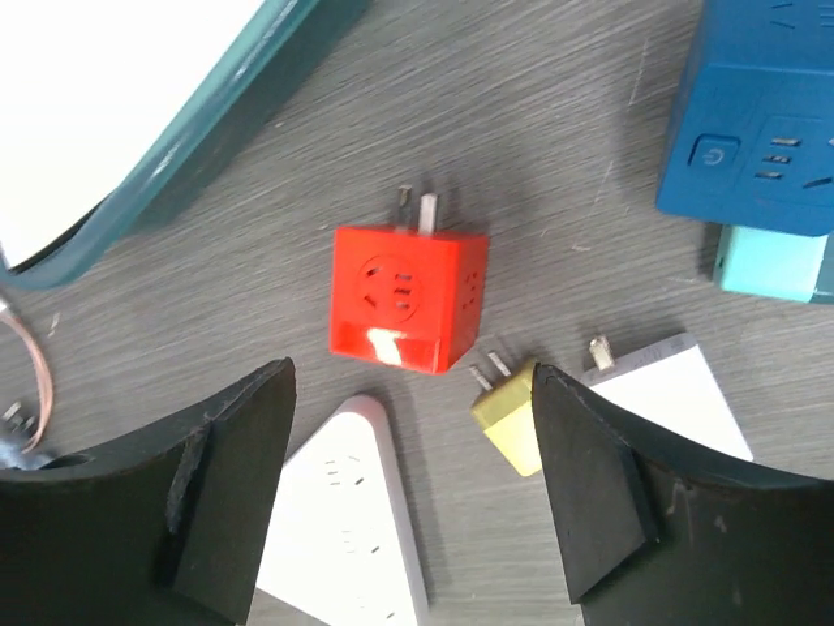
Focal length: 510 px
Prompt: Suppose a hand passes sideways just in front of the lens, blocking the socket at column 340, row 561 later than the plug at column 502, row 410. From which side, left or right, did it enter?
(A) right (B) left
Response: (A)

Prompt: If the robot finishes with the plug at column 502, row 410 and moves on to the socket at column 340, row 561, is its sideways motion in the image to the right or left?
(A) right (B) left
Response: (B)

